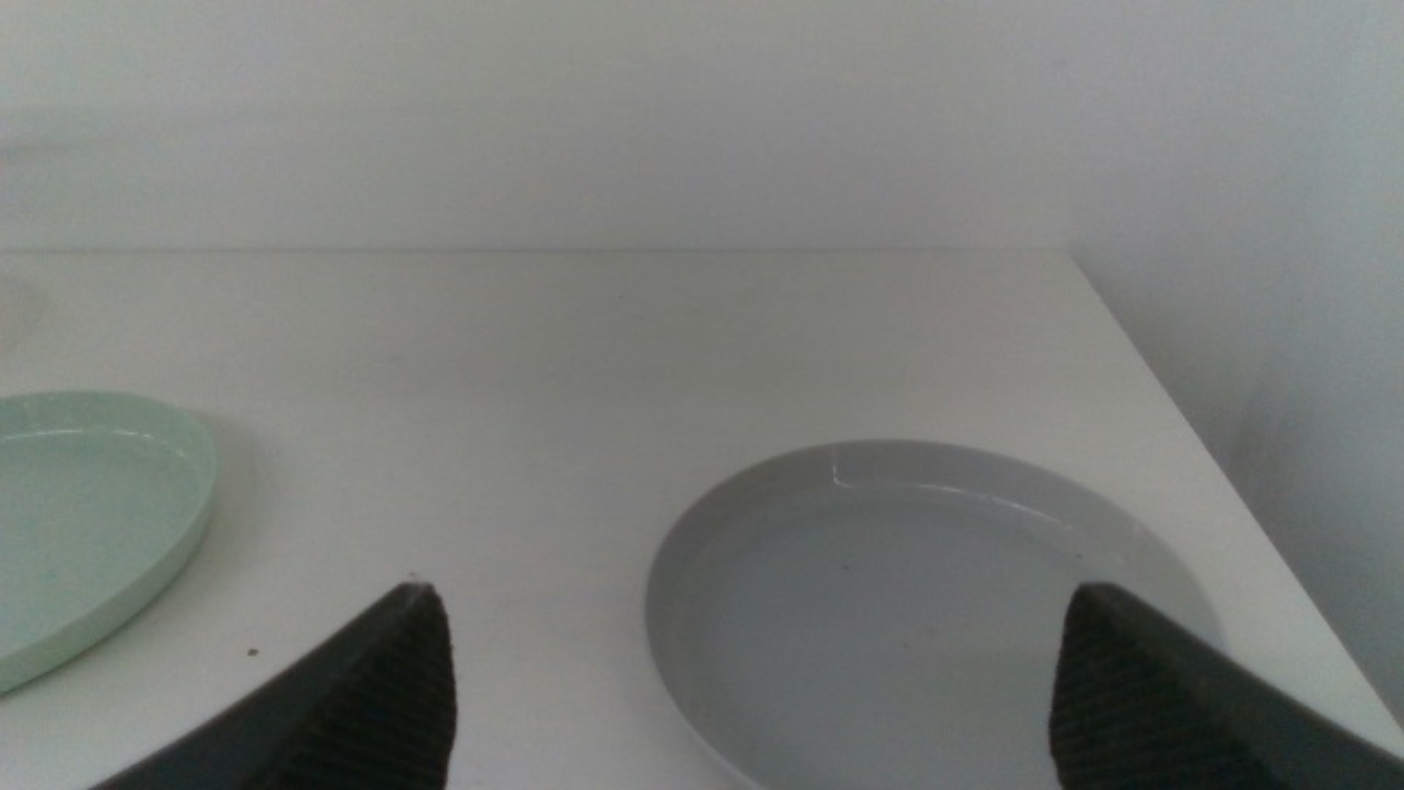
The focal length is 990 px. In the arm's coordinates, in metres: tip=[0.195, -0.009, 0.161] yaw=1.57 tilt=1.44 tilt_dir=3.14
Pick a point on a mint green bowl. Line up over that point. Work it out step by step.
Mint green bowl: at (104, 450)
Where the gripper would land: below the image
Offset right in the image ≈ -0.267 m
Offset up in the image ≈ 0.279 m
Image right, in the arm's axes = (cos(yaw), sin(yaw)) = (cos(1.57), sin(1.57)) = (0.001, 1.000)
Image up, in the arm's axes = (-sin(yaw), cos(yaw)) = (-1.000, 0.001)
Move = offset right · image right + offset up · image up = -0.267 · (0.001, 1.000) + 0.279 · (-1.000, 0.001) = (-0.279, -0.267) m
New position = tip + move = (0.195, -0.009) + (-0.279, -0.267) = (-0.084, -0.276) m
Length of the move = √((-0.279)² + (-0.267)²) = 0.386 m
Already lined up (within 0.02 m)? 0.386 ≥ 0.02, so no
